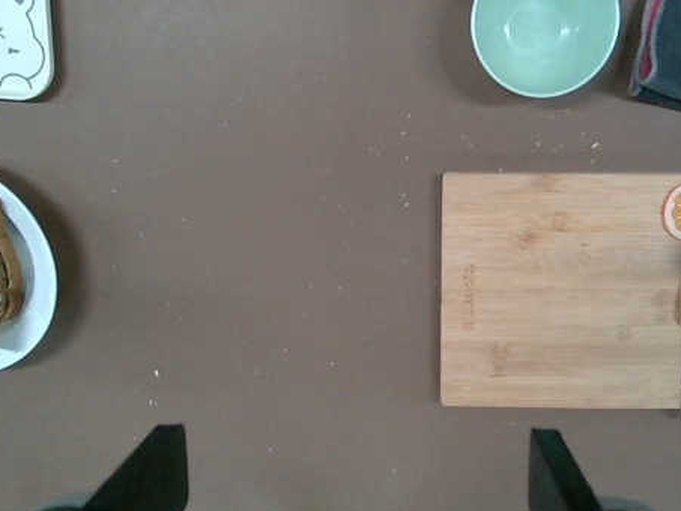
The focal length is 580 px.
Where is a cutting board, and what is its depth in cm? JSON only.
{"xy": [564, 266], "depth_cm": 55.4}
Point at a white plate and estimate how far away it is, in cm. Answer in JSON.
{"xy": [18, 334], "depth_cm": 58.5}
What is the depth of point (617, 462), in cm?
61.5
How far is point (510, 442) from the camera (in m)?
0.616
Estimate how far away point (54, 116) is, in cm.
56.0
